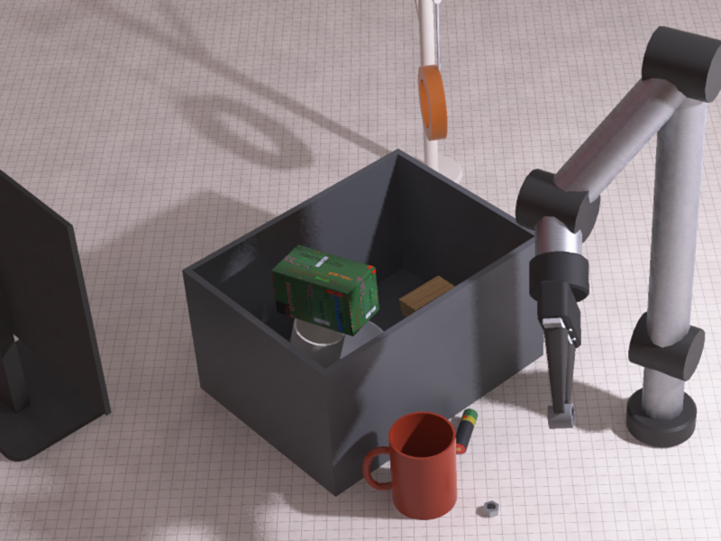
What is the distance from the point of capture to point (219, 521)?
2.227 metres

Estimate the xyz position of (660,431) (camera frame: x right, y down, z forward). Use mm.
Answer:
(404, 217, 2266)

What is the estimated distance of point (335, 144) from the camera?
2888 mm

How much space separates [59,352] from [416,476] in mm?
497

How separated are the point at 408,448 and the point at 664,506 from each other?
0.344m

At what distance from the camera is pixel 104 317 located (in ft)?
8.415

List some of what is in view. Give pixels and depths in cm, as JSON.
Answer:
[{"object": "box", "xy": [325, 289], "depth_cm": 225.1}]

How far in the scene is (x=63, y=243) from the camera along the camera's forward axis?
2.027m

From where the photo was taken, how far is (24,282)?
7.201ft

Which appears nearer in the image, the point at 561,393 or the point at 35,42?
the point at 561,393

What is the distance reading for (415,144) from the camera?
287.5cm

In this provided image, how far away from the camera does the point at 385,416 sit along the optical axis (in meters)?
2.242

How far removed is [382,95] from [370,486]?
0.986 metres

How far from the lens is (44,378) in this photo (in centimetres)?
245.1

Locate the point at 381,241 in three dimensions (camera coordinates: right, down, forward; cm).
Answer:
(3.2, -4.4, 254.6)

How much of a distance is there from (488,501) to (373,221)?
0.503 metres

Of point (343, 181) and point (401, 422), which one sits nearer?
point (401, 422)

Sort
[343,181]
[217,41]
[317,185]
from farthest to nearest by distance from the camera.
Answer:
[217,41] → [317,185] → [343,181]
